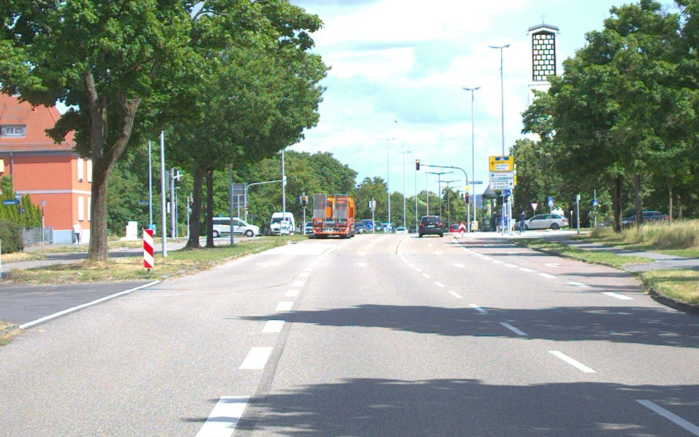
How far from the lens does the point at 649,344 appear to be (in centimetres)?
2330

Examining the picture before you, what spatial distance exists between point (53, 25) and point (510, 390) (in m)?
34.9

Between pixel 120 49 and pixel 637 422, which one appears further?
pixel 120 49

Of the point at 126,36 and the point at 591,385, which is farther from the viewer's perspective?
the point at 126,36

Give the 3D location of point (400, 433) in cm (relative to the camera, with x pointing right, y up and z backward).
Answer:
(38, -161, -1323)

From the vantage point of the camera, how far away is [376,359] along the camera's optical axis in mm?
19936

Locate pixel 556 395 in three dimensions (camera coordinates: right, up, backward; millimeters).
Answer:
(1938, -1643, -16338)

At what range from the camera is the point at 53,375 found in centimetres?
1822

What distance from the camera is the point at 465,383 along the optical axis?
17.4m

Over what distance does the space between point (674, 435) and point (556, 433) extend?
0.90 meters

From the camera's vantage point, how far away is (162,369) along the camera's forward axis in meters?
18.9

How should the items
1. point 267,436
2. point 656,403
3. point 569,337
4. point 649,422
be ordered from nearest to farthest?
point 267,436, point 649,422, point 656,403, point 569,337

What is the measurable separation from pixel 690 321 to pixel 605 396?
1248 centimetres

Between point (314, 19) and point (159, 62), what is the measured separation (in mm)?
6109

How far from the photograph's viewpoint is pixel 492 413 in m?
14.7

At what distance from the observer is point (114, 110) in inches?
2073

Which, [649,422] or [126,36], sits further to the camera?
[126,36]

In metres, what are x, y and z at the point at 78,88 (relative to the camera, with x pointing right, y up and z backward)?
(-7.50, 3.58, -48.63)

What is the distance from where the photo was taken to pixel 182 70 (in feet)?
157

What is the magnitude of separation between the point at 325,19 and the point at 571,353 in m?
31.9

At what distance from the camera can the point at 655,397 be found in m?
16.2

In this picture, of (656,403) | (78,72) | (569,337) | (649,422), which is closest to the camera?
(649,422)

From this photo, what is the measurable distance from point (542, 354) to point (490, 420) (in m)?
7.52
